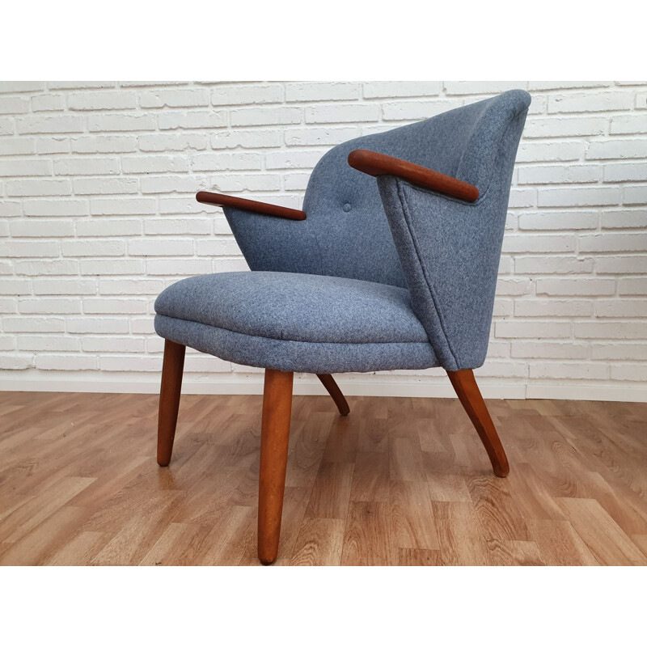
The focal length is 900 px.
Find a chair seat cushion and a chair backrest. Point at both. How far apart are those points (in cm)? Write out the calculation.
Chair seat cushion: pixel (296, 323), depth ≈ 158.2 cm
Chair backrest: pixel (415, 143), depth ≈ 211.0 cm
Offset in the image plane ≈ 49.7 cm
Depth offset = 211.0 - 158.2 = 52.8 cm
Total distance = √(offset in the image plane² + depth offset²) = √(49.7² + 52.8²) = 72.5 cm
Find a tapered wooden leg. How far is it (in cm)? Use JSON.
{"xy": [272, 461], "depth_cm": 159.3}
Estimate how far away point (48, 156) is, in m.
2.862
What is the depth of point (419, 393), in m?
2.796
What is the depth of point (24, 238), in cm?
291.6
